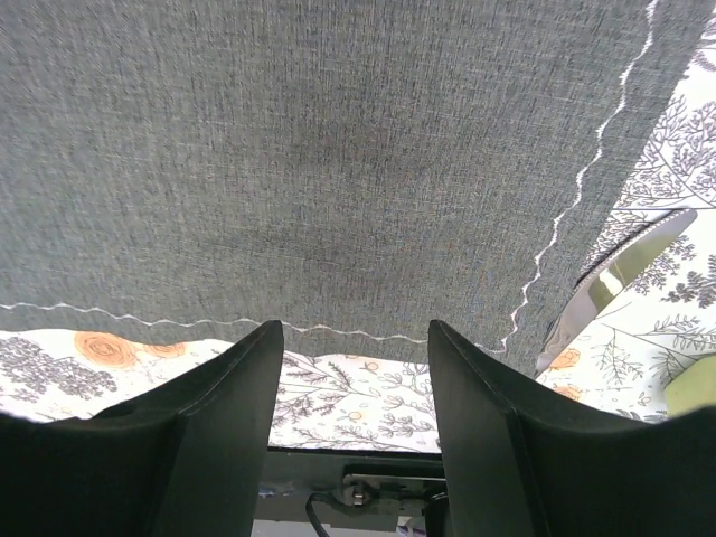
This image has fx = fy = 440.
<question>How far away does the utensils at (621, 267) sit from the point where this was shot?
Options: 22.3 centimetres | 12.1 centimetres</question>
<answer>22.3 centimetres</answer>
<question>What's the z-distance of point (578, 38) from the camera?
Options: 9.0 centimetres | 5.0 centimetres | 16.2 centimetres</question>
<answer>16.2 centimetres</answer>
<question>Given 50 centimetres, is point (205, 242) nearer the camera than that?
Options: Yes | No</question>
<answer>Yes</answer>
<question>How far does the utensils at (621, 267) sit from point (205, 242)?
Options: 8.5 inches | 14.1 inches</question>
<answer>8.5 inches</answer>
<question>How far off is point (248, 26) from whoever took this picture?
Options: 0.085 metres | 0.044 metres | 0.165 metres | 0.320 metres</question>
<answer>0.165 metres</answer>
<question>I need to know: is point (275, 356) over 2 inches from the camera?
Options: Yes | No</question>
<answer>Yes</answer>
